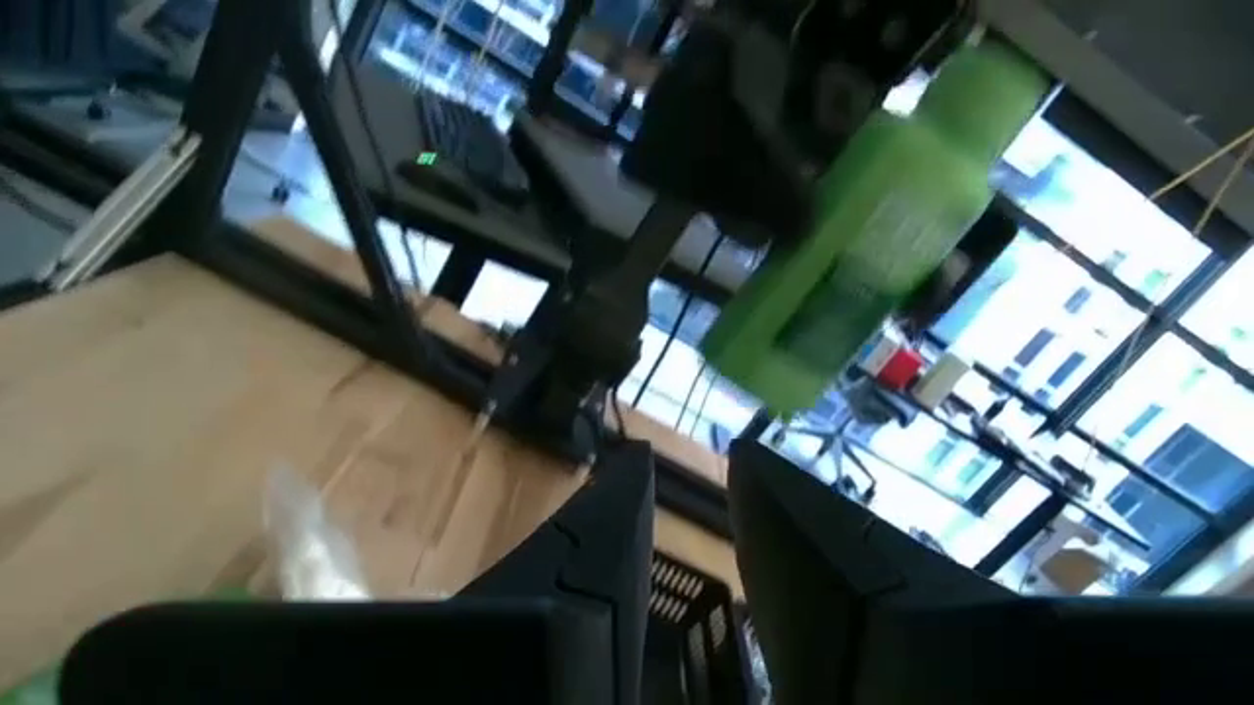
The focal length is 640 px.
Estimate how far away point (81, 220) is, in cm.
51.4
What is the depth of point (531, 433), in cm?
60.7
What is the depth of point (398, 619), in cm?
3.4
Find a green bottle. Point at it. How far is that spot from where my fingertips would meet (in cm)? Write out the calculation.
Where the fingertips would meet: pixel (702, 460), depth ≈ 10.9 cm
Green bottle: pixel (904, 192), depth ≈ 14.6 cm
Forward = object depth − fingertip depth = 14.6 − 10.9 = 3.7 cm
Right of the fingertips ≈ 5.0 cm
Down from the fingertips ≈ -5.5 cm
Distance = √(forward² + right² + down²) = √(3.7² + 5.0² + (-5.5)²) = 8.3 cm
